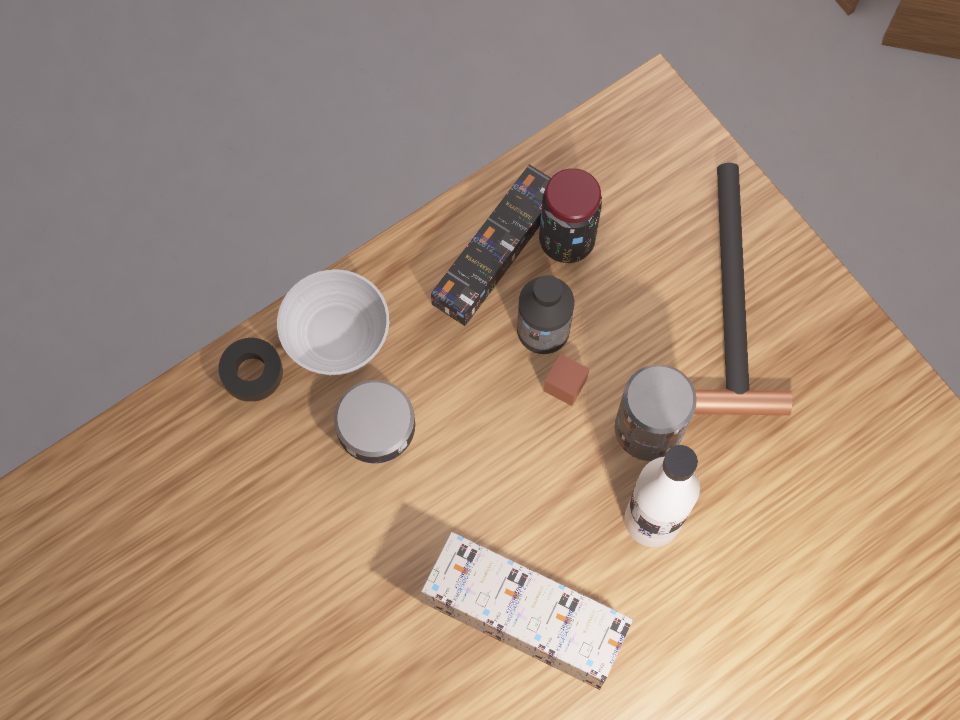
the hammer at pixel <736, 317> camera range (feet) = 5.2
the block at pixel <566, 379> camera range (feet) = 5.1
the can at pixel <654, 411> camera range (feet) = 4.8
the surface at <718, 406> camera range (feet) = 5.1
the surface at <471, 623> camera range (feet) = 4.9
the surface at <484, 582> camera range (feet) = 4.8
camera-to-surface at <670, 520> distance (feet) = 4.7
